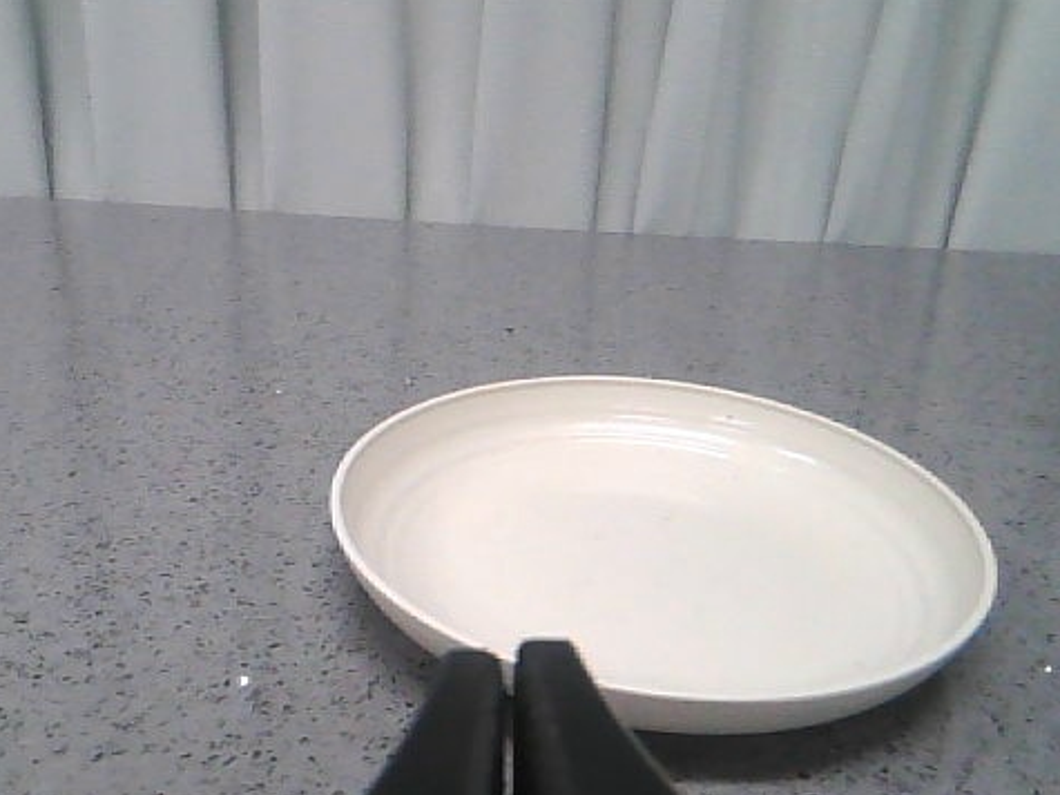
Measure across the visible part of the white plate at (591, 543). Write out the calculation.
True size ≈ 18.3 cm
Opposite edges: (332, 500), (988, 609)
Size in pixels = √((988 - 332)² + (609 - 500)²) = 665 px
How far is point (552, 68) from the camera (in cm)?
71.9
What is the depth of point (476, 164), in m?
0.748
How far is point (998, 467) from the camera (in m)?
0.442
